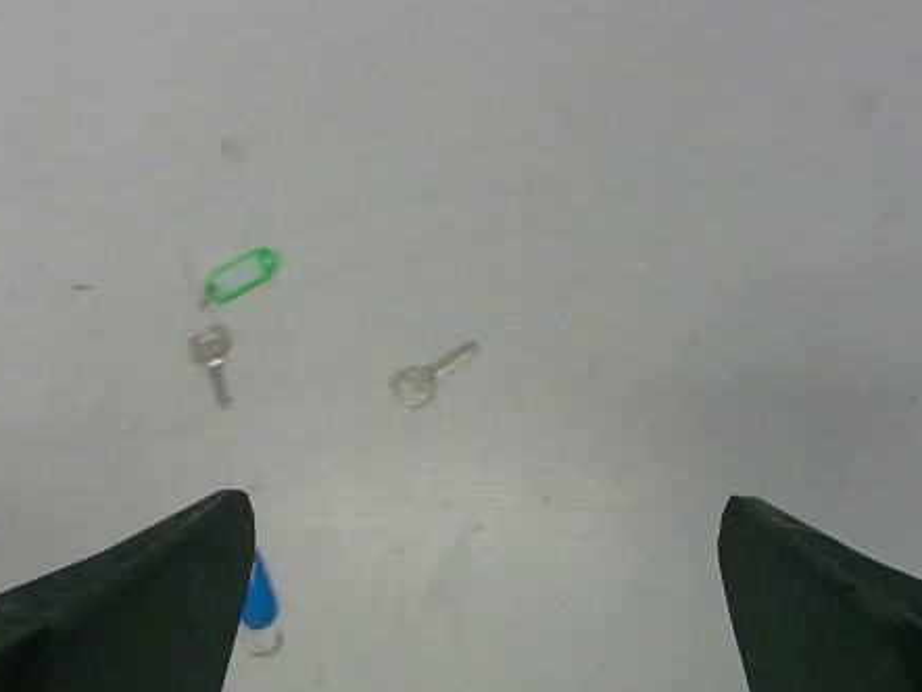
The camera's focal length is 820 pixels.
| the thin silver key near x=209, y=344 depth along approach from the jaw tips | 26 cm. |
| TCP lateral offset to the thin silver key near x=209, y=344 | Left: 17 cm. |
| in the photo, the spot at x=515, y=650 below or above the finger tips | Below. |
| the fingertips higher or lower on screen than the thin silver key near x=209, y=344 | Lower. |
